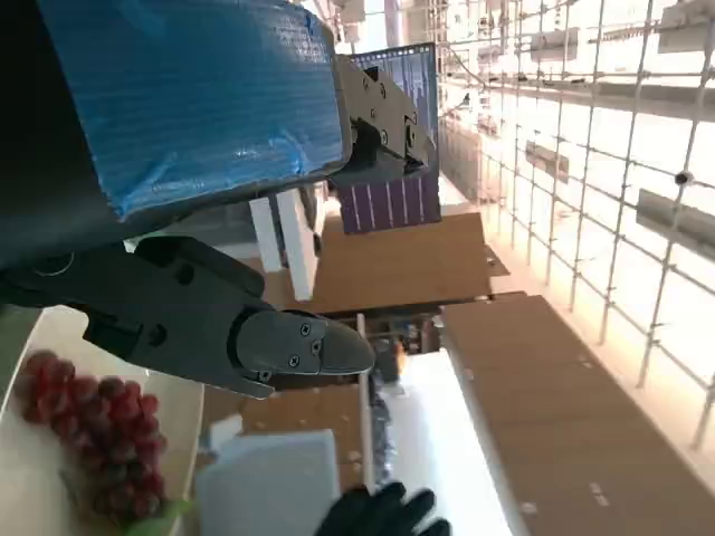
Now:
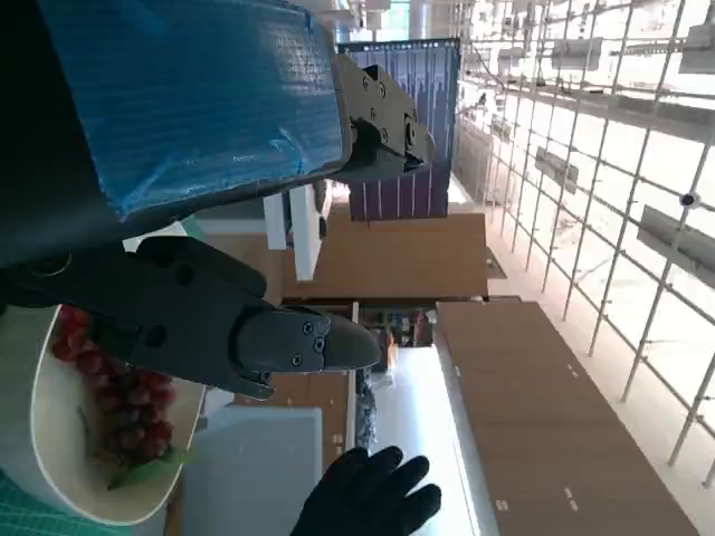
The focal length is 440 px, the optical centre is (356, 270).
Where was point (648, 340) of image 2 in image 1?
[658, 323]
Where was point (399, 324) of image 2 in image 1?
[406, 331]
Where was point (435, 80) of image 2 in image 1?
[413, 87]
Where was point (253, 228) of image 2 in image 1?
[246, 251]
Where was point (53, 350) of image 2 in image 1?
[22, 414]
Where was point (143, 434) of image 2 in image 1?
[132, 492]
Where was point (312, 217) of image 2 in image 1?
[305, 234]
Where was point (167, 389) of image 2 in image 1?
[154, 439]
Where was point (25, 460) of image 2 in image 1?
out of view
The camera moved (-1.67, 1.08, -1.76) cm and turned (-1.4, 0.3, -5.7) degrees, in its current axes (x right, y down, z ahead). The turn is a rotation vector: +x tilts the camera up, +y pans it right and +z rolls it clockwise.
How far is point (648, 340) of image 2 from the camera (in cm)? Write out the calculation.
Same point in image 1: (658, 323)
Lens distortion: small
Without the rotation = (658, 323) rotated by (1.4, -0.3, 5.7) degrees = (647, 341)
Parallax in x = 647 - 648 = -1 px, too small to triangulate
Estimated depth: about 321.4 cm
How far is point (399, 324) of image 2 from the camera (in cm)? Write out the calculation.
Same point in image 1: (406, 331)
Lens distortion: small
Without the rotation = (406, 331) rotated by (1.4, -0.3, 5.7) degrees = (398, 325)
Parallax in x = 398 - 399 = -1 px, too small to triangulate
Estimated depth: about 352.9 cm
